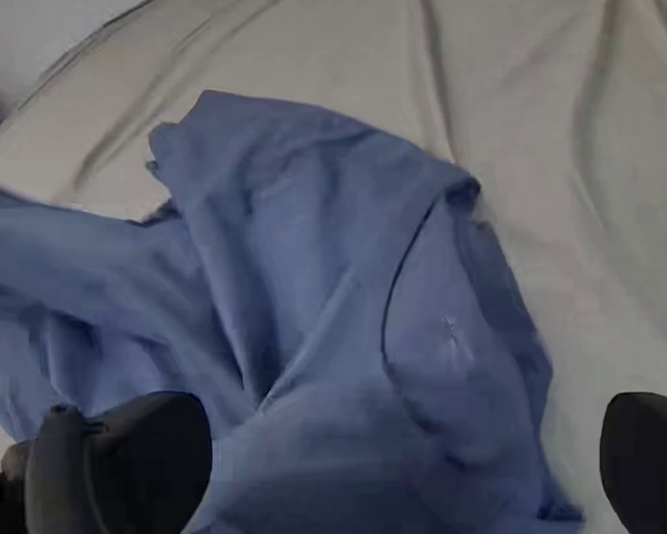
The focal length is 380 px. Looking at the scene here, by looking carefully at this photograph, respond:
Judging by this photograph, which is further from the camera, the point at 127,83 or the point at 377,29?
the point at 127,83

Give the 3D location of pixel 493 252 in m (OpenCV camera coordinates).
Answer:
(0.092, -0.007, 0.206)

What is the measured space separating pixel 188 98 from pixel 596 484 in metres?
0.546

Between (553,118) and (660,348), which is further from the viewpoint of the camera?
(553,118)

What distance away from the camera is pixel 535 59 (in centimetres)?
27.6

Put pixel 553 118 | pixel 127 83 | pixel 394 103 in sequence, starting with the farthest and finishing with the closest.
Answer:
pixel 127 83 → pixel 394 103 → pixel 553 118

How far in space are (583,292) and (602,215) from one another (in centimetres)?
5.6

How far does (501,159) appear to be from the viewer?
0.240 m

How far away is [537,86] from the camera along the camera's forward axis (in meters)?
0.259

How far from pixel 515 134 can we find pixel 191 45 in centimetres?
55.4

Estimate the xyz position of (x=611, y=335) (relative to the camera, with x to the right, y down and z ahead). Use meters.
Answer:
(0.147, 0.041, 0.165)

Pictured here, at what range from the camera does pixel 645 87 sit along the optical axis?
0.720 ft

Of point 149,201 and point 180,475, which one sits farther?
point 149,201

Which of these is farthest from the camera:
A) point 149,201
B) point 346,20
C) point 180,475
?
point 346,20

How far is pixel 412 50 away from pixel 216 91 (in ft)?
0.786

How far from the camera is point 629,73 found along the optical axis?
232mm

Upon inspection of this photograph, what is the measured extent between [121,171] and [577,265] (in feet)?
1.560

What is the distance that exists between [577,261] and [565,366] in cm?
6.3

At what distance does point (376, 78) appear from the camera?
330 mm

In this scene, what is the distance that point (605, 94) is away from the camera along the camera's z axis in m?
0.231

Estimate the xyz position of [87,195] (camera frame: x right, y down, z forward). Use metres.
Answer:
(-0.320, -0.080, 0.424)

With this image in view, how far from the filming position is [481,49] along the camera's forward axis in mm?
305

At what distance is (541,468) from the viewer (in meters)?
0.146
